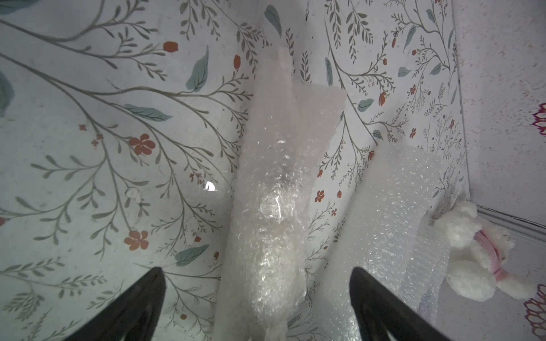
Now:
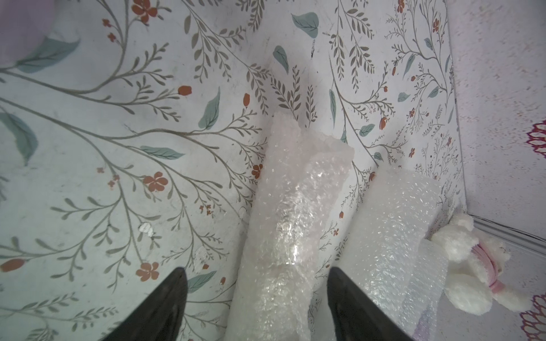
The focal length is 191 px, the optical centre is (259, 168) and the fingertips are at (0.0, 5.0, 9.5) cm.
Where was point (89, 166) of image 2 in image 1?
[71, 122]
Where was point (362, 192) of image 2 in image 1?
[361, 171]
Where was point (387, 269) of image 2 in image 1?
[386, 247]
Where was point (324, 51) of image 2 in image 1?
[319, 14]
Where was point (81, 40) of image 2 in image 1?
out of view
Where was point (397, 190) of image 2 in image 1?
[397, 166]
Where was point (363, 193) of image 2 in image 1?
[361, 173]
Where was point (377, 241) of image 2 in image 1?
[376, 219]
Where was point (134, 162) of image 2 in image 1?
[119, 122]
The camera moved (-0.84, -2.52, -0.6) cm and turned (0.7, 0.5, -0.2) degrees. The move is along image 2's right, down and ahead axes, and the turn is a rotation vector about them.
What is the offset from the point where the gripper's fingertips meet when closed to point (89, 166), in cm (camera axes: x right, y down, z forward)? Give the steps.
Match in image 1: (71, 122)
Lens distortion: small
Without the rotation = (71, 122) rotated by (-0.7, -0.5, 0.2) degrees = (68, 123)
Parallax in y = 123 - 166 = -43 px
Pixels from centre = 123 - 168 = -45 px
Depth = (focal length * move down - pixels from centre * move ahead) / parallax = (191 * (-2.52) - (-45) * (-0.6)) / (-43) = (-481.32 - 27) / (-43) = -508.32 / (-43) = 11.8 cm
Right of the camera = (x - centre x) * depth / focal length = (89 - 259) * 11.8 / 191 = -10.5 cm
Down from the camera = (y - centre y) * depth / focal length = (166 - 168) * 11.8 / 191 = -0.1 cm
From the fingertips = (right, down, depth) - fingertips = (-10.5, -0.1, 11.8) - (0.0, 5.0, 9.5) = (-10.5, -5.1, 2.3) cm
Would the fingertips close on that exact spot? no
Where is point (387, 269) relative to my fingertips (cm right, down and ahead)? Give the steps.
Match in image 1: (386, 247)
Lens distortion: small, but non-square pixels can throw off triangulation
Depth: about 24.9 cm
Right of the camera: about 16.8 cm
Down from the camera: about 12.3 cm
From the fingertips = (right, down, depth) - fingertips = (16.8, 12.3, 24.9) - (0.0, 5.0, 9.5) = (16.8, 7.3, 15.4) cm
Would the fingertips close on that exact spot? no
